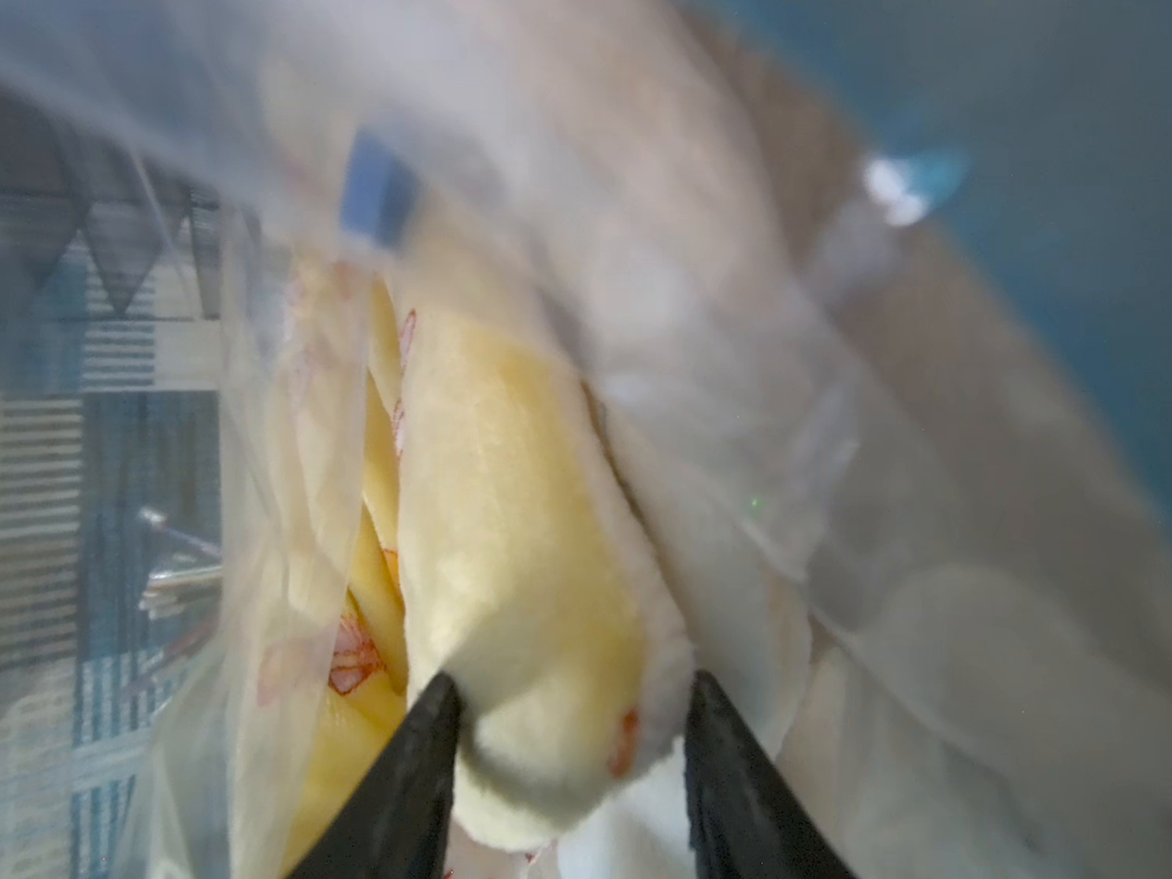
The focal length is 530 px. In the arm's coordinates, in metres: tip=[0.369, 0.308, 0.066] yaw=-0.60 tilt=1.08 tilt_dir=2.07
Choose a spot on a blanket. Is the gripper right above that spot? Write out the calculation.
Blanket: at (512, 522)
Going straight down, the gripper lands at: (576, 705)
Gap right in the image: about -0.002 m
Gap up in the image: about 0.031 m
Image right, in the arm's axes = (cos(yaw), sin(yaw)) = (cos(-0.60), sin(-0.60)) = (0.825, -0.565)
Image up, in the arm's axes = (-sin(yaw), cos(yaw)) = (0.565, 0.825)
Move = gap right * image right + gap up * image up = -0.002 * (0.825, -0.565) + 0.031 * (0.565, 0.825) = (0.016, 0.027) m
Target = tip + move = (0.369, 0.308) + (0.016, 0.027) = (0.385, 0.335) m
Distance to move = sqrt(0.016^2 + 0.027^2) = 0.031 m
Lined up (within 0.02 m)? 0.031 >= 0.02, so no
